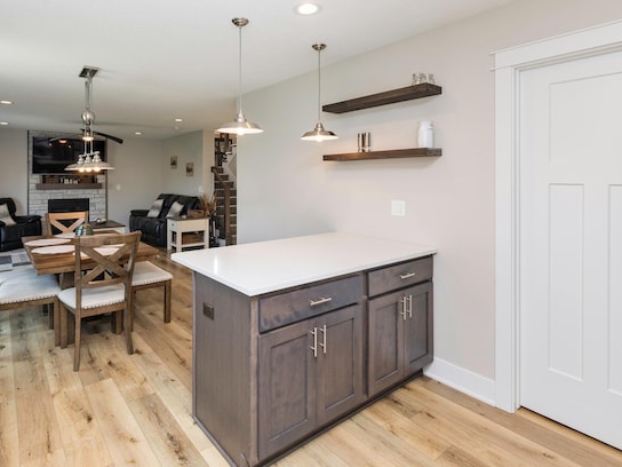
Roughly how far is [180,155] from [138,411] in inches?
294

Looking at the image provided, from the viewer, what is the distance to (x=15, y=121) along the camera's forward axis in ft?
22.1

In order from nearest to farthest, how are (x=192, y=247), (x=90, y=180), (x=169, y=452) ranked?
(x=169, y=452) < (x=192, y=247) < (x=90, y=180)

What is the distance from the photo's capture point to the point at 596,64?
80.3 inches

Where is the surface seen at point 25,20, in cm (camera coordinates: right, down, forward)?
(-182, -136, 243)

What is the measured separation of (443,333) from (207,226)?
18.3 feet

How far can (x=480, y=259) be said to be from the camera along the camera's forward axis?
2.47 m

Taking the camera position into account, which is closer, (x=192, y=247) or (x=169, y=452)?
(x=169, y=452)

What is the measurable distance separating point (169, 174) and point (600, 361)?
29.8ft

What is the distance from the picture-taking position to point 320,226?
140 inches

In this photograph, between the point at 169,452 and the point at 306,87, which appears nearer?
the point at 169,452

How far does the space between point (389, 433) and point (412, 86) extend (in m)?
2.05

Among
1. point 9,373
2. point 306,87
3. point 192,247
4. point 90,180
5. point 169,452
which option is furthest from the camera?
point 90,180

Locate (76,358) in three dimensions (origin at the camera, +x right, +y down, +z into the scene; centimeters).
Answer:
(-167, 89, 273)

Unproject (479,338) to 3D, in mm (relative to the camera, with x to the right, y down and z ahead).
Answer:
(1045, 650, 2517)

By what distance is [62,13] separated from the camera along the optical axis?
2335mm

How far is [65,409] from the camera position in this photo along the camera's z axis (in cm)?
226

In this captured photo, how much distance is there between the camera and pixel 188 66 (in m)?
3.44

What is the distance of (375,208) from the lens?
3.05 metres

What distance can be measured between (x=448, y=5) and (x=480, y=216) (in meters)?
1.23

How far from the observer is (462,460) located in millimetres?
1938

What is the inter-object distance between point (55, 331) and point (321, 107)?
286cm

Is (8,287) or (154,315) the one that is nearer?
(8,287)
